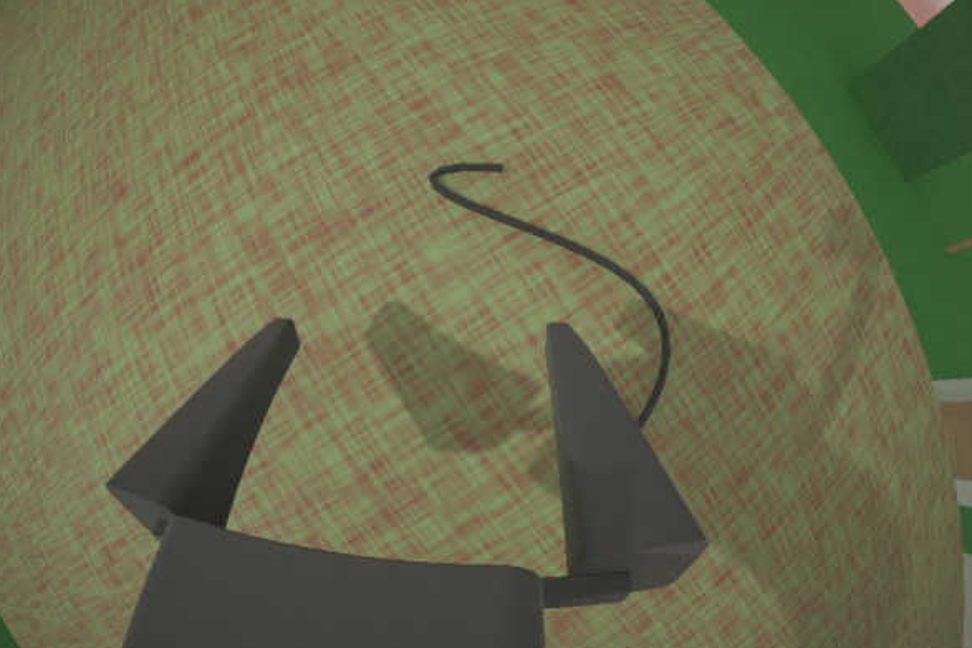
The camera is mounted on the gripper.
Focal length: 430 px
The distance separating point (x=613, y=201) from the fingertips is 13.6 cm.
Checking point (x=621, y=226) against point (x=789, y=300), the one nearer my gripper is point (x=621, y=226).
